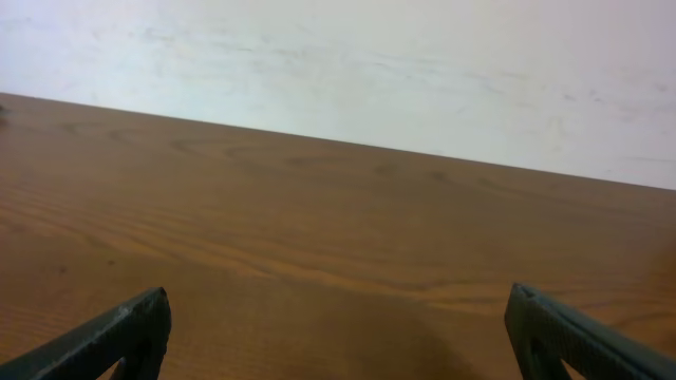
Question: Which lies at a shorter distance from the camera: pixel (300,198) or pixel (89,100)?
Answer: pixel (300,198)

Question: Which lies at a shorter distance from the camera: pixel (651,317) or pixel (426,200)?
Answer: pixel (651,317)

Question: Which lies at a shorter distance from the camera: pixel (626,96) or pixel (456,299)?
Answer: pixel (456,299)

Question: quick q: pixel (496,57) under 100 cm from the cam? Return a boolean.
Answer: true

